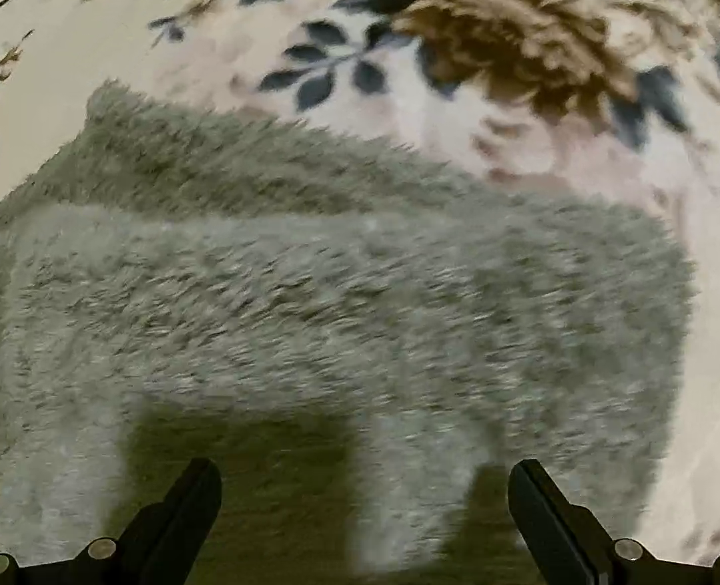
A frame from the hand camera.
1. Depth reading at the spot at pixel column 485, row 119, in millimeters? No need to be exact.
210 mm.
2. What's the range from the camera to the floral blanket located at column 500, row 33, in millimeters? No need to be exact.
221 mm.
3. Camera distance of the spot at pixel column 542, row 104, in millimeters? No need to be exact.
211 mm.
